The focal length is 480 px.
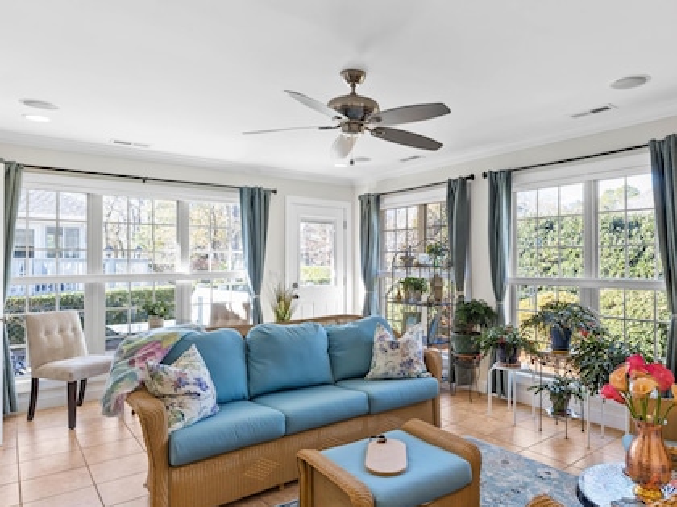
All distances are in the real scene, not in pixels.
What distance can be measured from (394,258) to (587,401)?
3.03 metres

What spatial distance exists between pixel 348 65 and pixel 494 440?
2.93m

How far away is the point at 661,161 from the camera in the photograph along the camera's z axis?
3368 millimetres

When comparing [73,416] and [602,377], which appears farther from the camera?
[73,416]

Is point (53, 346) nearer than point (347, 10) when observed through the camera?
No

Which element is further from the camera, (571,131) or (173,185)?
(173,185)

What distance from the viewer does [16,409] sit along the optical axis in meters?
4.73

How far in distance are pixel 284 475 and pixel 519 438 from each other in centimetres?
186

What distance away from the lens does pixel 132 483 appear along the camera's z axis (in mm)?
3218

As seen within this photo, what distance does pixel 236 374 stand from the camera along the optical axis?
328cm

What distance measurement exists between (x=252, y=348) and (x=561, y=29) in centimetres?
273

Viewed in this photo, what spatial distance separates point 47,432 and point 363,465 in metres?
3.13

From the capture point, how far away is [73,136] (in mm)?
4794

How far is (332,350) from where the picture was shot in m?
3.77

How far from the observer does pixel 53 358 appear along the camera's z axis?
15.2ft

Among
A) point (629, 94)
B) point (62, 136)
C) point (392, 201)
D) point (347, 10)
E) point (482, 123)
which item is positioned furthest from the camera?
point (392, 201)

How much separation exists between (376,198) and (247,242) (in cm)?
174

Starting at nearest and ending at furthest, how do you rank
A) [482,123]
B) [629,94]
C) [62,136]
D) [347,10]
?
1. [347,10]
2. [629,94]
3. [482,123]
4. [62,136]

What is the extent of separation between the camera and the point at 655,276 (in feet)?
11.7

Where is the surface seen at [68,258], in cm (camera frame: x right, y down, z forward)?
(-265, 5, 520)

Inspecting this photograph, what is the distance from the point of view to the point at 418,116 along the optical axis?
2.59 metres

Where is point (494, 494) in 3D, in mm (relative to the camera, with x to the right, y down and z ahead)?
(940, 1450, 2786)

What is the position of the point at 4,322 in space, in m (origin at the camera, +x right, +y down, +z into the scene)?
(-2.66, 0.56, 4.28)
